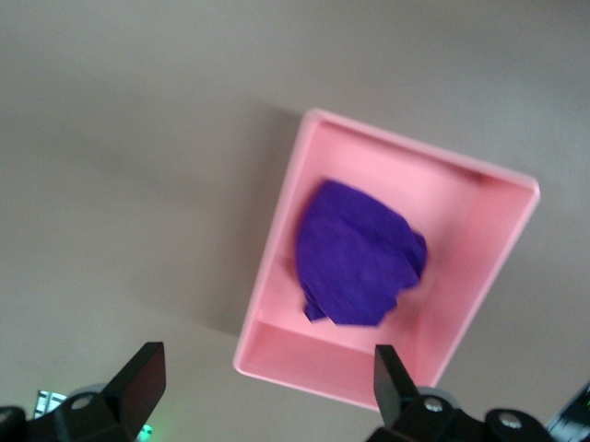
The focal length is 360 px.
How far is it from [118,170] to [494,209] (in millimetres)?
468

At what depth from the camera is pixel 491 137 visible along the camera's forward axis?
433 millimetres

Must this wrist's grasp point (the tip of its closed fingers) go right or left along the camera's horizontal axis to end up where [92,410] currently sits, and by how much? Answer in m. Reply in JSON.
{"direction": "left", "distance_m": 0.048}

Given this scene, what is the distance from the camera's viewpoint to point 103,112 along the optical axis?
1.439 feet

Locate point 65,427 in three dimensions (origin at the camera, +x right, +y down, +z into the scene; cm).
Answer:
(-6.2, 5.5, 9.5)

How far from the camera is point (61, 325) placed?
54.5 cm

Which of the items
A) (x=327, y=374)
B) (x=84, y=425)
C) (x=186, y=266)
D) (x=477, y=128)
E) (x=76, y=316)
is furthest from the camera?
(x=76, y=316)

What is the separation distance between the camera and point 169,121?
1.442 ft

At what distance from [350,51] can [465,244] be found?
27.5 centimetres

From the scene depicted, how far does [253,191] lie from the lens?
467 mm

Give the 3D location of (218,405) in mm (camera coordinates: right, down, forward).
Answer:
(-129, 303, 585)

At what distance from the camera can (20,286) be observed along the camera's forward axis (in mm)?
525

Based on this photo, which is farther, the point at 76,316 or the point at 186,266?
the point at 76,316

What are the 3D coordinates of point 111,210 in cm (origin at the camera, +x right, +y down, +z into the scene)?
(-25.2, -1.6, 48.1)

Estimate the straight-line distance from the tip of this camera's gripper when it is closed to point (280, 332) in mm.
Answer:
370

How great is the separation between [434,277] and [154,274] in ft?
1.304

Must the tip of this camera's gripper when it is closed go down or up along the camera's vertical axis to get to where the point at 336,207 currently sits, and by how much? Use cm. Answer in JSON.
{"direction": "up", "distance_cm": 7.9}

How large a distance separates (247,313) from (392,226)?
0.801 ft

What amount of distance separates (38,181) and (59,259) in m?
0.113

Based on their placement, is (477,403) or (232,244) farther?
(477,403)

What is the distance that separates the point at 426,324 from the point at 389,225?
15.4 cm

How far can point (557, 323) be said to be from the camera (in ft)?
1.674

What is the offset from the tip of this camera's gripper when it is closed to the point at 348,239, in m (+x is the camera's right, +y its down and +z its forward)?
(0.076, -0.037, 0.295)

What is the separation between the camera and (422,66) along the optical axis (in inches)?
16.17

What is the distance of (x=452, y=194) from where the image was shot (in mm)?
458

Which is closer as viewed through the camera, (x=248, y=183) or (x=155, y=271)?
(x=248, y=183)

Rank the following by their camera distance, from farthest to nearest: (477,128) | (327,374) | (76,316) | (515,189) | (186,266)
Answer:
(76,316)
(186,266)
(327,374)
(477,128)
(515,189)
